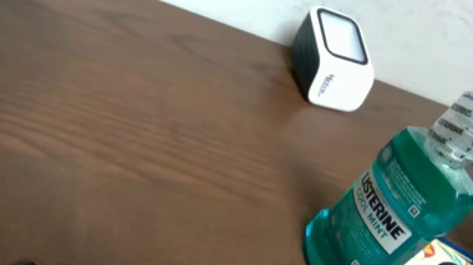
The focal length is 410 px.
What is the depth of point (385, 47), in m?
0.653
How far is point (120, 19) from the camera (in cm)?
49.1
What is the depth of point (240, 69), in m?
0.520
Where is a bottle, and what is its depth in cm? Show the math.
Position in the image: (410, 198)
Edges: (375, 159), (447, 231)
Size in the image = sqrt((447 - 375)**2 + (231 - 159)**2) = 102 px
Real size ~ 6.2 cm
Depth = focal length * real size / size in the image = 410 * 6.2 / 102 = 24.9 cm
